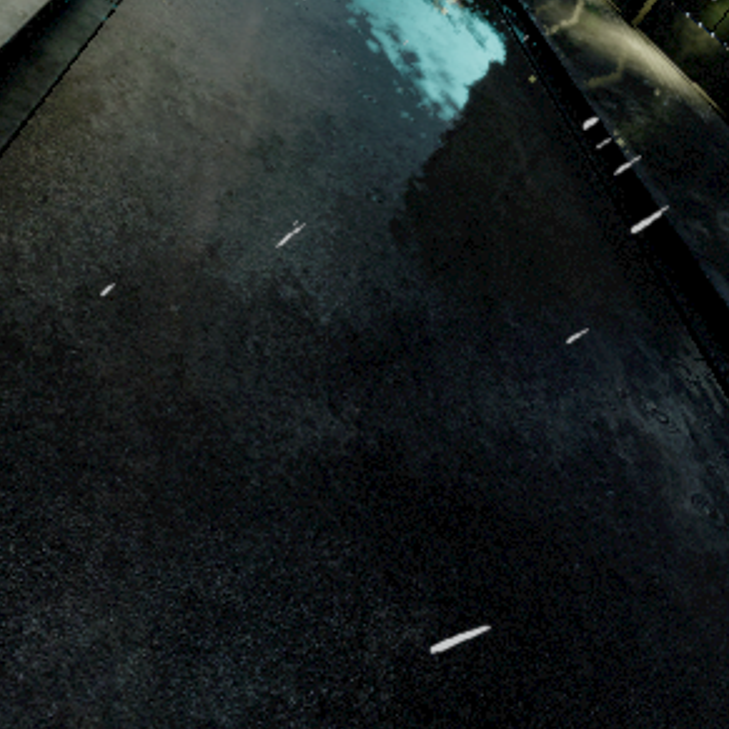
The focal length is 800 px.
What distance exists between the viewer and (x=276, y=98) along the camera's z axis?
804 cm

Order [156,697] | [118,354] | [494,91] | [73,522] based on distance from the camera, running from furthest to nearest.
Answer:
1. [494,91]
2. [118,354]
3. [73,522]
4. [156,697]

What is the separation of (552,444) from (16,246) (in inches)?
150

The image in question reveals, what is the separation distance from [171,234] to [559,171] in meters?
6.84

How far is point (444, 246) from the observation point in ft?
24.3

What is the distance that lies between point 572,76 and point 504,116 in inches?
137

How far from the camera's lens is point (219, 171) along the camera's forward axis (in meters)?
6.34

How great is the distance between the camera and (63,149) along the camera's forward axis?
5.44 meters

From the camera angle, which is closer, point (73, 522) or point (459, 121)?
point (73, 522)

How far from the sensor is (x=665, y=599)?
5.28m

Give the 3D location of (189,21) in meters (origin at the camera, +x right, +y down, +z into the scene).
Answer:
(-1.94, -3.82, 8.46)

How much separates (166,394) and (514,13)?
53.0 feet

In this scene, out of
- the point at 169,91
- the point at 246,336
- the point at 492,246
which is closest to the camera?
the point at 246,336

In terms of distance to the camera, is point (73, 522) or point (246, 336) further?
point (246, 336)

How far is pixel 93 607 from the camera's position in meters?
3.20

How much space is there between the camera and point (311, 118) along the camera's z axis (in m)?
8.10

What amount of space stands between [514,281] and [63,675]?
18.4ft

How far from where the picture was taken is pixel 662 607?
5.22 meters

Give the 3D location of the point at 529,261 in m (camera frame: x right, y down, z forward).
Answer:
(1.55, -1.03, 8.12)

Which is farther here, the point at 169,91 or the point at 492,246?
the point at 492,246

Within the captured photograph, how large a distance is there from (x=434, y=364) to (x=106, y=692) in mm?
3457

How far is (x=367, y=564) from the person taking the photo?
13.7 ft

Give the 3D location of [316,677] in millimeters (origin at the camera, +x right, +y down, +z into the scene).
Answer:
(-227, 1336, 3564)
